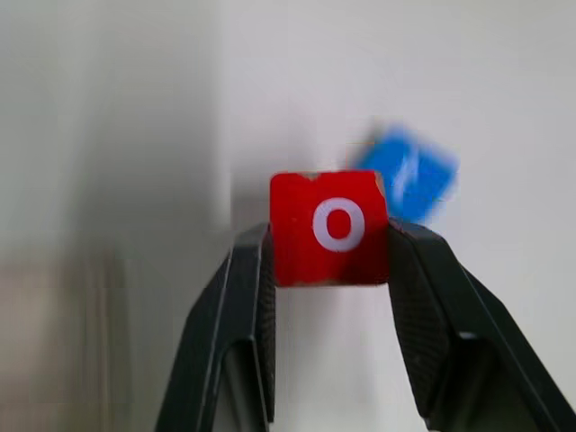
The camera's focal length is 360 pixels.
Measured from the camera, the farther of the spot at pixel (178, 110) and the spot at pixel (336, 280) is the spot at pixel (178, 110).
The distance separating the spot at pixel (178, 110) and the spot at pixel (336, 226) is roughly 10 cm.
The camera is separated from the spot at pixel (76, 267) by 13 cm.
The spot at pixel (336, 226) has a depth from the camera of 10 cm.
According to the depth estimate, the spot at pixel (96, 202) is 14 cm from the camera.
